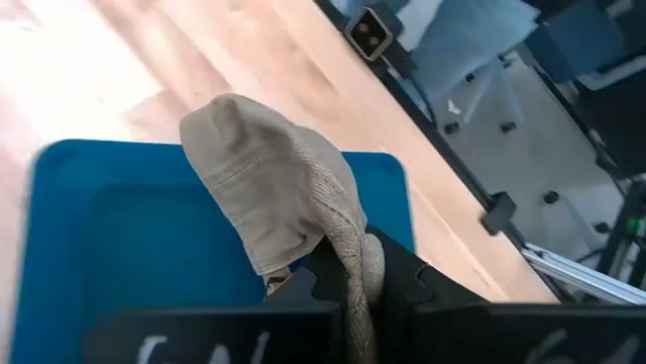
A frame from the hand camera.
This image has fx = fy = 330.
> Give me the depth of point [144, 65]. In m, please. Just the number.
0.288
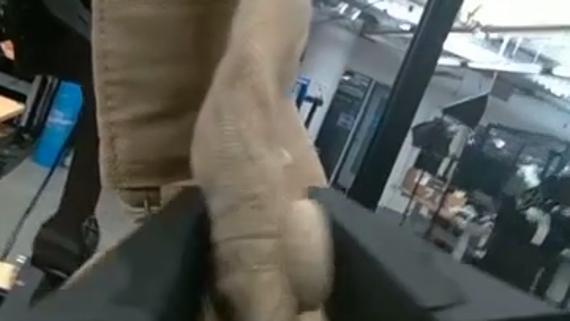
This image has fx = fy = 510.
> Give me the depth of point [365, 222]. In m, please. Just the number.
0.090
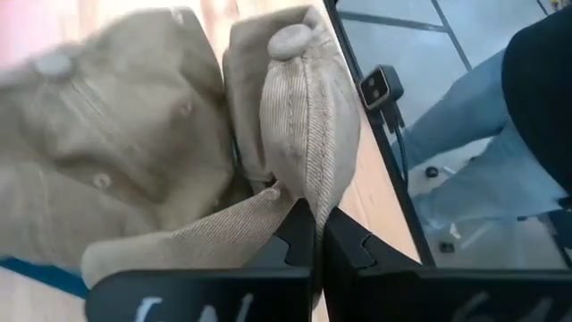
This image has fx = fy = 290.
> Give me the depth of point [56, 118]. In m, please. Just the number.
0.154
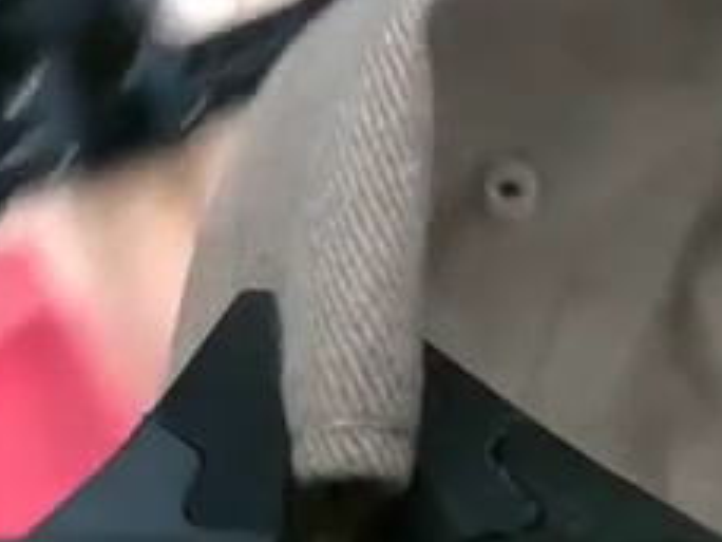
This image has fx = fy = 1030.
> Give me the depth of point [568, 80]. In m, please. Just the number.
0.152
